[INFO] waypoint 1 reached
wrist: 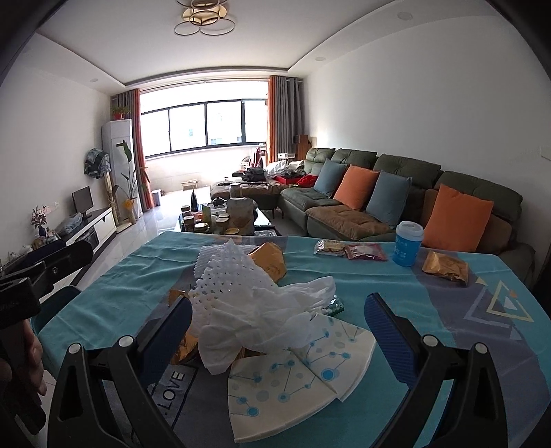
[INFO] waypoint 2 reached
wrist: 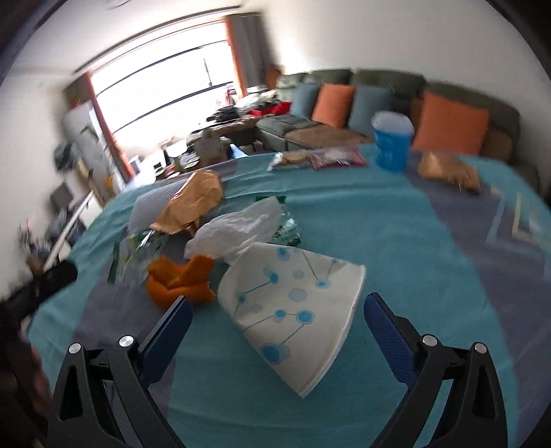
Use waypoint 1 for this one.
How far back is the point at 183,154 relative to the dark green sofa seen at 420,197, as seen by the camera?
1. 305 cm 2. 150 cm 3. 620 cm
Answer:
1. 305 cm
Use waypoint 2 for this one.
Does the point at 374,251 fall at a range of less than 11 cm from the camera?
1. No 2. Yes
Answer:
1. No
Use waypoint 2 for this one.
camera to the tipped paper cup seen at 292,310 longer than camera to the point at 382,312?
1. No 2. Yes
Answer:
2. Yes
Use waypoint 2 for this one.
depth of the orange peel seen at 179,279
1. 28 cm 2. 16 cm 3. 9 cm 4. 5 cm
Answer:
2. 16 cm
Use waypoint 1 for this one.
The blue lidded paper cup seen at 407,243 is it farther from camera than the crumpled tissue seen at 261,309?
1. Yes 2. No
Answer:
1. Yes
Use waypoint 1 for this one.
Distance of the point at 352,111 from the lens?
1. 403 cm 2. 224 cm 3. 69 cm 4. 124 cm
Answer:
2. 224 cm
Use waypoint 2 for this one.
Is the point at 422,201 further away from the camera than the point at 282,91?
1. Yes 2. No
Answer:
2. No
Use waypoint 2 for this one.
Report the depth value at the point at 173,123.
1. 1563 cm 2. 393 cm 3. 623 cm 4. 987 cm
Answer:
2. 393 cm
